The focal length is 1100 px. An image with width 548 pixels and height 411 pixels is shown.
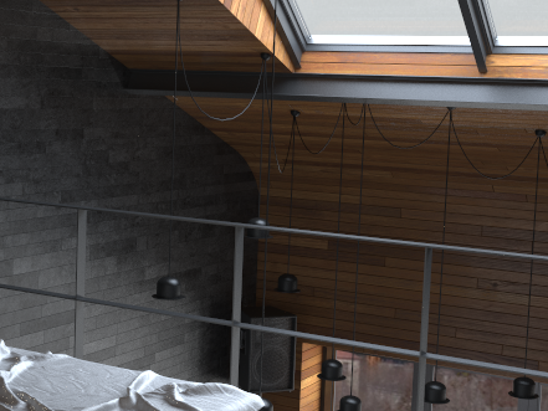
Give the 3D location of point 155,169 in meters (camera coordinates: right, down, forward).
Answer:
(-0.94, -0.29, 8.71)

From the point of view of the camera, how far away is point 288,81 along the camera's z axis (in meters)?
7.68

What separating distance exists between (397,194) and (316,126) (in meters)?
1.29

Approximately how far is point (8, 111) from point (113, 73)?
3.94 feet

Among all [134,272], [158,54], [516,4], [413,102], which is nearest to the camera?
[516,4]

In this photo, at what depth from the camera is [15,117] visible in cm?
715

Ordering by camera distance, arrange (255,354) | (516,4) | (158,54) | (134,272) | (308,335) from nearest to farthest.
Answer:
(308,335) → (516,4) → (158,54) → (134,272) → (255,354)

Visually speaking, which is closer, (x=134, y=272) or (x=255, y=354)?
(x=134, y=272)

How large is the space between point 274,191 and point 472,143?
242cm

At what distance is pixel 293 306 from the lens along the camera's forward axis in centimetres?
1025

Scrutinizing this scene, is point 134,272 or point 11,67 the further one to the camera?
point 134,272

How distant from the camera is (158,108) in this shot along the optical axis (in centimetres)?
866

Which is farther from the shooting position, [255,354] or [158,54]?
[255,354]

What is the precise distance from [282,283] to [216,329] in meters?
1.50

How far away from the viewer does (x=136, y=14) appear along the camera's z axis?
7159 mm

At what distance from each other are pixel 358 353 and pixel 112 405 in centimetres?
758

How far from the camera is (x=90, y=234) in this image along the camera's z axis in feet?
26.3

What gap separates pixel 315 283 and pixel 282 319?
1.76 ft

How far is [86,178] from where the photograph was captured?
7.90 meters

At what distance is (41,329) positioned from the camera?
7593mm

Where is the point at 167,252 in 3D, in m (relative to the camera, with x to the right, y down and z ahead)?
(-0.87, 0.39, 8.97)

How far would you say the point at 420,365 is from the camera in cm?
482

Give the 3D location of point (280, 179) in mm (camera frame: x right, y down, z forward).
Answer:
(52, -238, 10075)
